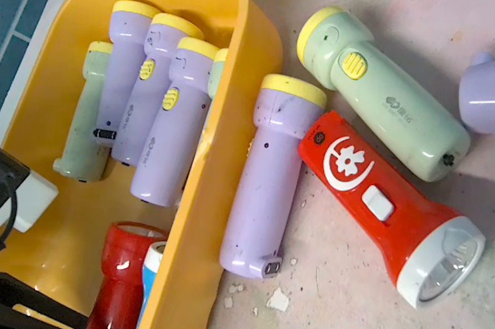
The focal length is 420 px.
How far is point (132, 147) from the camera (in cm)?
33.3
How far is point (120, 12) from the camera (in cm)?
37.1
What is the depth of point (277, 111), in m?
0.269
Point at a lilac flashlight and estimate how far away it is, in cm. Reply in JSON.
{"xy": [290, 106], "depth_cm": 26.8}
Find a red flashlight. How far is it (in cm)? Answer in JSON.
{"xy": [428, 241], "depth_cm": 19.4}
